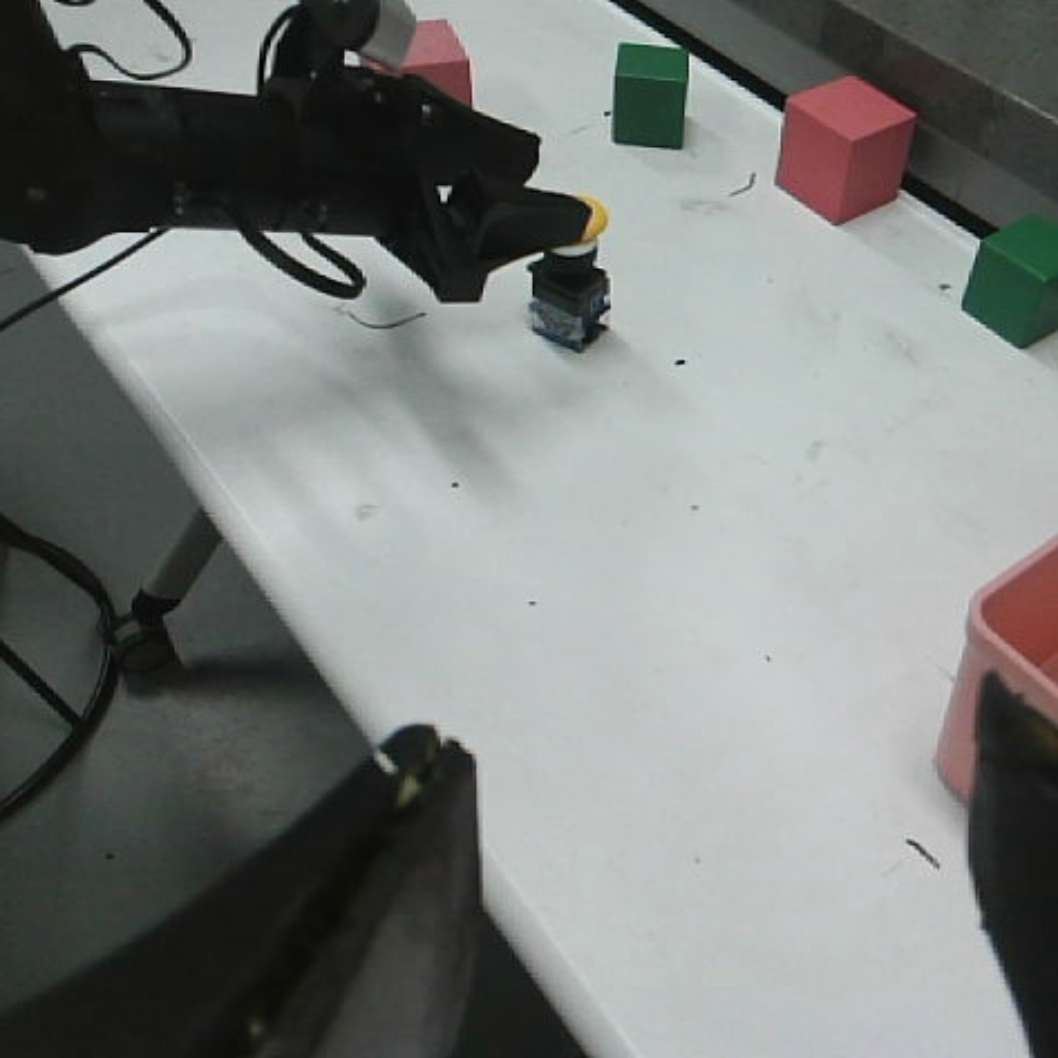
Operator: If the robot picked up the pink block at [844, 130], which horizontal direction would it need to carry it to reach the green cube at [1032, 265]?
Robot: right
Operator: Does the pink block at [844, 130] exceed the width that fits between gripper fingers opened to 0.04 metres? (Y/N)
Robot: Y
